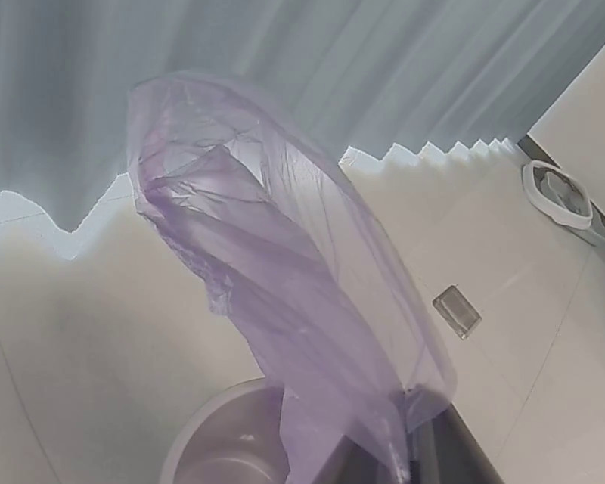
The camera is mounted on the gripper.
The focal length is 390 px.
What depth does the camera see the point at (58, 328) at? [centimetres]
Roughly 53.9 centimetres from the viewpoint.

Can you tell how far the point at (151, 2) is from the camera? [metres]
It's about 0.440 metres away.

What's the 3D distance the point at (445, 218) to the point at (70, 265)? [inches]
It's about 38.5 inches.

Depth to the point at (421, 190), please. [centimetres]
Roughly 118.8 centimetres.

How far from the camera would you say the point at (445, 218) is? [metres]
1.144 metres, roughly.

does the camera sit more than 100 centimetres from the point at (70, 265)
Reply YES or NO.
NO

